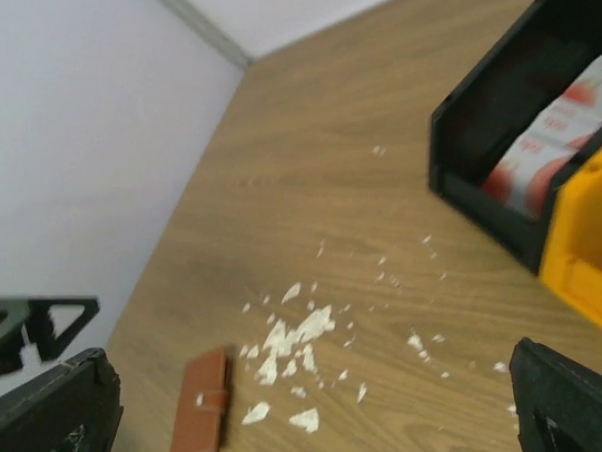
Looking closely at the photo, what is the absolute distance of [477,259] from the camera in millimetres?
318

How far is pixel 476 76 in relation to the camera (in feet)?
0.978

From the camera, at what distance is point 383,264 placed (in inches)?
15.05

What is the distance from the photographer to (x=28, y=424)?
0.069 meters

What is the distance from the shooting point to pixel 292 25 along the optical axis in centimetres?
76.8

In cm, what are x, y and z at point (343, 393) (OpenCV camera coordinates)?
(3.4, 13.5, 35.1)

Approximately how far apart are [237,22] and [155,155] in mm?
298

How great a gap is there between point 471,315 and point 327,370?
134 mm

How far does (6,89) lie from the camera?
68.1 cm

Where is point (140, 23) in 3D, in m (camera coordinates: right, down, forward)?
(-0.295, -0.372, 0.800)

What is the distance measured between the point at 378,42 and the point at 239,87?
0.374 metres

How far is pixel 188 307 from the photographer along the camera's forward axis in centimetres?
59.5

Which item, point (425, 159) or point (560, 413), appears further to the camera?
point (425, 159)

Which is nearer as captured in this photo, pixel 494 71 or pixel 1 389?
pixel 494 71

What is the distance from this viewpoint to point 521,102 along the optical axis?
0.320 meters

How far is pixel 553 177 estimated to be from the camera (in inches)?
8.71

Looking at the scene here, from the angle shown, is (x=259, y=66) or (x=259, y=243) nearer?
(x=259, y=243)

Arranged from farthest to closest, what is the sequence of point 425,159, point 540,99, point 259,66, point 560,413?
1. point 259,66
2. point 425,159
3. point 540,99
4. point 560,413

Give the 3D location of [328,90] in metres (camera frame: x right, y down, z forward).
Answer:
(0.039, -0.187, 0.600)

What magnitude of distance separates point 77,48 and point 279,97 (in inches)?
14.15

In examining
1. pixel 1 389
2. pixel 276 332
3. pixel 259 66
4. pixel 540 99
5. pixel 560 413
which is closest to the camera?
pixel 560 413

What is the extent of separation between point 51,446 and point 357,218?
373 millimetres

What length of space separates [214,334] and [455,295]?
0.308 meters
